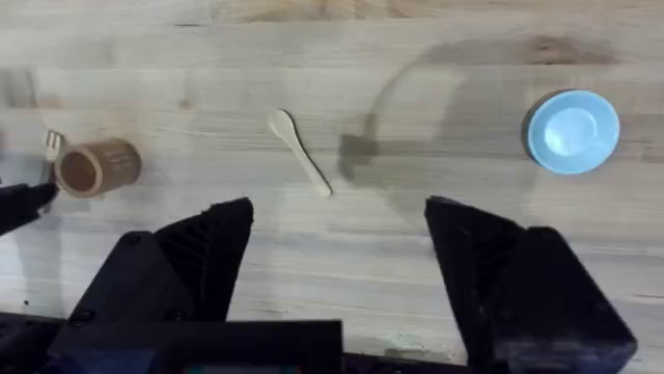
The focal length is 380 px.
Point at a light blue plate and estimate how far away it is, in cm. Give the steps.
Pixel: (575, 123)
Opposite edges: (573, 90), (573, 174)
Size in the image = 174 - 90 = 84 px
Real size: about 8.0 cm
Distance = focal length * real size / size in the image = 380 * 8.0 / 84 = 36.2 cm
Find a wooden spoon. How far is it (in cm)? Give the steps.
Pixel: (282, 125)
Opposite edges: (274, 112), (329, 195)
Size in the image = sqrt((329 - 274)^2 + (195 - 112)^2) = 100 px
Real size: about 10.9 cm
Distance = focal length * real size / size in the image = 380 * 10.9 / 100 = 41.4 cm
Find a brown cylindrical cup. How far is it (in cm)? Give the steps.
Pixel: (98, 166)
Opposite edges: (89, 142), (105, 191)
Size in the image = sqrt((105 - 89)^2 + (191 - 142)^2) = 52 px
Real size: about 5.4 cm
Distance = focal length * real size / size in the image = 380 * 5.4 / 52 = 39.5 cm
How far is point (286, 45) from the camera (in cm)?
39.8
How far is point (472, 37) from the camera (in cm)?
36.9
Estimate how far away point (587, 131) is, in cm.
36.4
